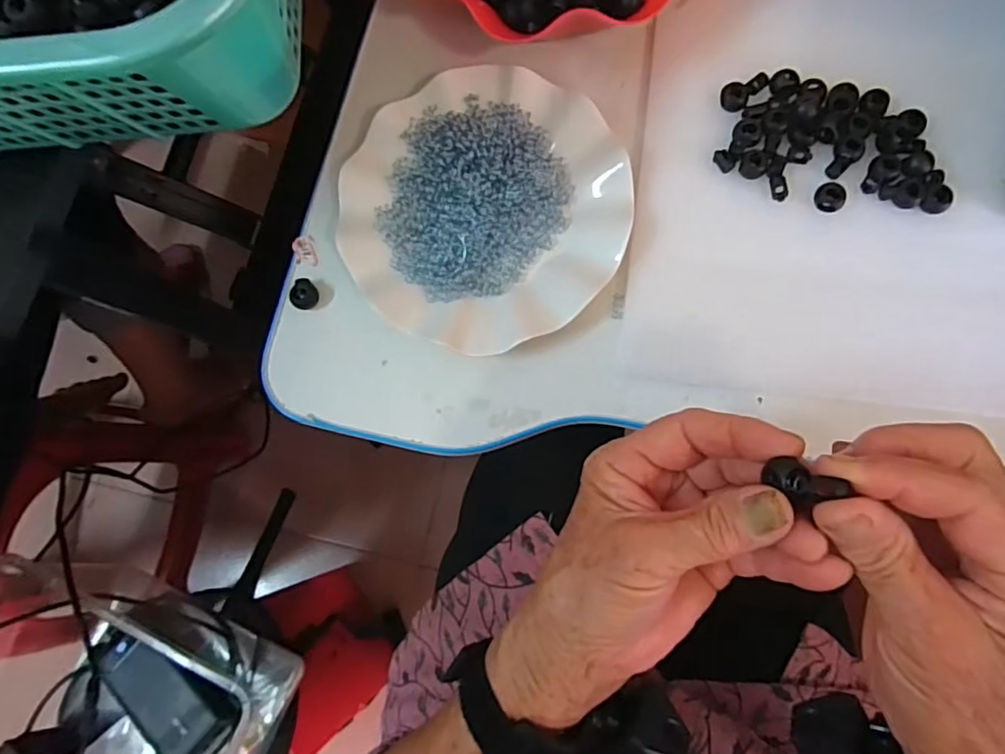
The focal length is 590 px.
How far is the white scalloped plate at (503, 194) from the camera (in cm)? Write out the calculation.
Endpoints: (338, 211), (634, 211)
True span ≈ 18.6 cm
Span in pixels = 634 − 338 = 296 px
Distance = focal length × true span ÷ span in pixels = 590 × 18.6 ÷ 296 = 37.1 cm
